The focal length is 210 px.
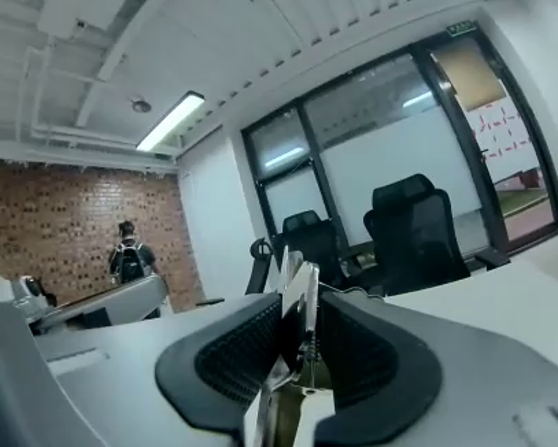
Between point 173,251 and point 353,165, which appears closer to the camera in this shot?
point 353,165

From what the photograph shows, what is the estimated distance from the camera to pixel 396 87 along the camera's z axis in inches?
70.89

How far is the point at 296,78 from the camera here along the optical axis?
2024 millimetres

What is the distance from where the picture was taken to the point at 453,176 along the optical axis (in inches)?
65.63

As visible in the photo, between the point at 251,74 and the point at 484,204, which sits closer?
the point at 484,204

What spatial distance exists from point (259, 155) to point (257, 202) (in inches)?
26.29

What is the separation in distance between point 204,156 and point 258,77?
4.460 ft

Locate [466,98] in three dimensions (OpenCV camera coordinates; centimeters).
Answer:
(199.1, -127.9, 142.2)

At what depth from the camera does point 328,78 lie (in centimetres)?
211.4

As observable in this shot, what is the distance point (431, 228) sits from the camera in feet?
3.15

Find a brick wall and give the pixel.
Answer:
(23, 217)

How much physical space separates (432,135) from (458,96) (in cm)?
55.1

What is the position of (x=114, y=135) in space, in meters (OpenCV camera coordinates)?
(-2.273, -1.111, 2.282)

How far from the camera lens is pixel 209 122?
2661 mm

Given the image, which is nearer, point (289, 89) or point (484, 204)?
point (484, 204)

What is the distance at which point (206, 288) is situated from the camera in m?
3.15

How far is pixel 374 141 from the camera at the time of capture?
203.0cm

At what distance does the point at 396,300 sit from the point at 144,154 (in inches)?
134.52
